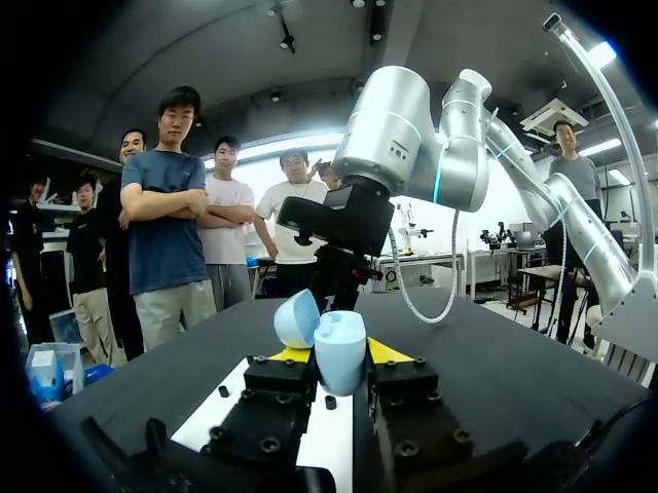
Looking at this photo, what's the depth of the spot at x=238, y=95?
231.1 cm
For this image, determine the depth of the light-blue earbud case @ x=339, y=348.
9.3 cm
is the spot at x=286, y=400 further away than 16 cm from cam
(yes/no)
No
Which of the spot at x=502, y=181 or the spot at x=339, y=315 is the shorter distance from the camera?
The spot at x=339, y=315
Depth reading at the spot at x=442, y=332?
33.8 cm
